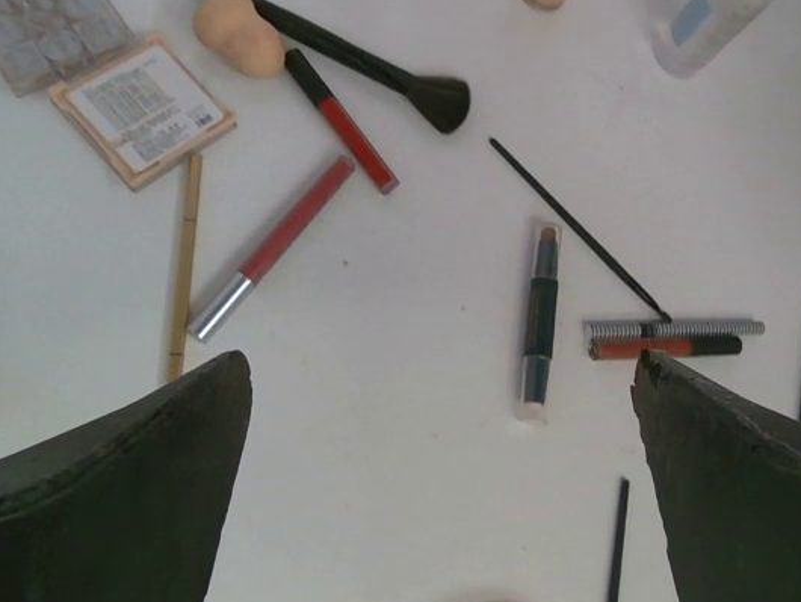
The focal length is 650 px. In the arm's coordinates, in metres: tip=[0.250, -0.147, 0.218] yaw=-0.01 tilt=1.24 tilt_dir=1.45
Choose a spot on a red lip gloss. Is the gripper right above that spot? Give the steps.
Red lip gloss: at (299, 67)
Spot straight below the gripper: (332, 451)
Offset right in the image ≈ -0.032 m
Offset up in the image ≈ 0.221 m
Image right, in the arm's axes = (cos(yaw), sin(yaw)) = (cos(-0.01), sin(-0.01)) = (1.000, -0.010)
Image up, in the arm's axes = (-sin(yaw), cos(yaw)) = (0.010, 1.000)
Move = offset right × image right + offset up × image up = -0.032 × (1.000, -0.010) + 0.221 × (0.010, 1.000) = (-0.030, 0.221) m
Target = tip + move = (0.250, -0.147) + (-0.030, 0.221) = (0.220, 0.074) m
Distance to move = √((-0.030)² + 0.221²) = 0.223 m
Lined up (within 0.02 m)? 0.223 ≥ 0.02, so no
